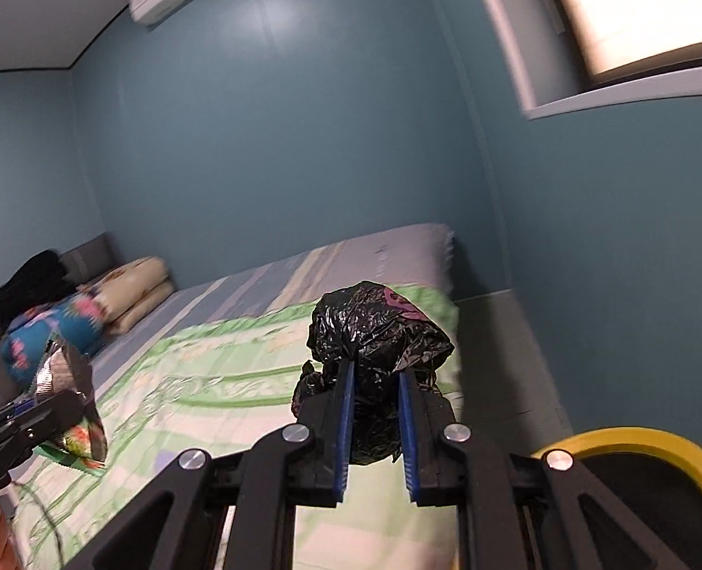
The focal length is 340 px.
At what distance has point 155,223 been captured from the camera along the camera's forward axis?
6.597ft

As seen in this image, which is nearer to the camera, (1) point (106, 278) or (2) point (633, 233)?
(2) point (633, 233)

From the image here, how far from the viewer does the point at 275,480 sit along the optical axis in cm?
6.4

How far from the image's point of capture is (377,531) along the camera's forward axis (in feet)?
0.931

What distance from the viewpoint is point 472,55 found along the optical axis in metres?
0.973

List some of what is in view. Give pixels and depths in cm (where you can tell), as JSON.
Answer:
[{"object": "bed", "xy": [245, 364], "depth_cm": 73.1}, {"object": "yellow-rimmed bin", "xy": [674, 444]}, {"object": "crumpled black plastic bag", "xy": [377, 331], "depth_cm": 12.2}]

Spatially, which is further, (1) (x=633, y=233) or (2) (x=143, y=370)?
(2) (x=143, y=370)

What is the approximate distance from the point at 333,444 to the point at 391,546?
0.979ft

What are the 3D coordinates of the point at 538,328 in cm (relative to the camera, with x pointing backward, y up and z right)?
(-110.3, -16.5, 68.8)

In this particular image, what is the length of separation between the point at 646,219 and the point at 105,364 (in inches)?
72.47

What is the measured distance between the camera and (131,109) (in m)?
1.721

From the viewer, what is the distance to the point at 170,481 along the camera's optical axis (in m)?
0.059

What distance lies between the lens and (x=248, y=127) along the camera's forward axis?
5.351 ft

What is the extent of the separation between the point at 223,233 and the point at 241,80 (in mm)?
904

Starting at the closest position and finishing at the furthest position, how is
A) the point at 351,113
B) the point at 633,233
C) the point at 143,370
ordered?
the point at 633,233 → the point at 143,370 → the point at 351,113

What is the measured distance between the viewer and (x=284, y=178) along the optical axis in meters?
1.705

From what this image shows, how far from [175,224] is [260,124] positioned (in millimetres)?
881

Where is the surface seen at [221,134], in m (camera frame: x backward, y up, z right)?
(-1.675, 0.840, -0.743)
